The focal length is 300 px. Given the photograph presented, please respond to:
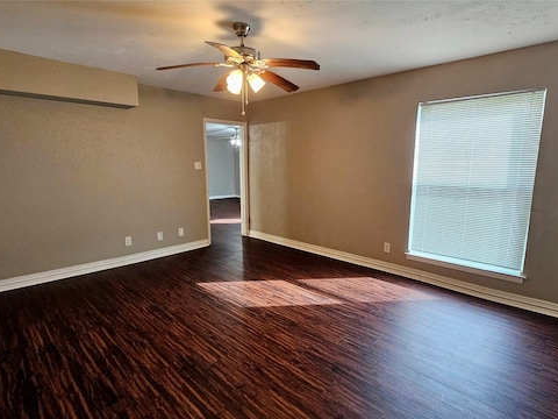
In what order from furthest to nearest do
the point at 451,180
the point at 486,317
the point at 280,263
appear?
the point at 280,263
the point at 451,180
the point at 486,317

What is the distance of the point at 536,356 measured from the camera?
7.07ft

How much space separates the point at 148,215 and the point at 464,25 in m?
4.10

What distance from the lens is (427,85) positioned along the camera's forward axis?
327 cm

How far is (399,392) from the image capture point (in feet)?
5.99

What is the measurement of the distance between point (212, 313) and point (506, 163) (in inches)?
122

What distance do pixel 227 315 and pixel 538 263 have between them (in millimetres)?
2893

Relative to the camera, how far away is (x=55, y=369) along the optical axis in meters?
2.06

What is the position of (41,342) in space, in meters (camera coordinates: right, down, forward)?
(-1.82, 1.02, 2.36)

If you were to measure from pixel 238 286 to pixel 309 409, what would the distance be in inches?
72.3

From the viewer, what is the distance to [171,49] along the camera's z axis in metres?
2.77

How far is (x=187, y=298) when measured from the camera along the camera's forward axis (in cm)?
312

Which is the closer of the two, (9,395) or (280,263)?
(9,395)

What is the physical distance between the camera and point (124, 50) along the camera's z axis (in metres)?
2.81

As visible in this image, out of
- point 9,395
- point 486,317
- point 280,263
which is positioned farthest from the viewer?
point 280,263

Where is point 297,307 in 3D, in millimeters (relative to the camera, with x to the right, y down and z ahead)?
(174, 939, 2904)

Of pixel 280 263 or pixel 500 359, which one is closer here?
pixel 500 359

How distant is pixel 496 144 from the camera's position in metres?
2.90

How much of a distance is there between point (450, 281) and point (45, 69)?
186 inches

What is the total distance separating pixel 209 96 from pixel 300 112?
144cm

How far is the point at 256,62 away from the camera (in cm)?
227

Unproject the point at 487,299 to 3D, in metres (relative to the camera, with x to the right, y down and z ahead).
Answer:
(2.11, 0.91, 3.04)

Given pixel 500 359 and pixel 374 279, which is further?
pixel 374 279
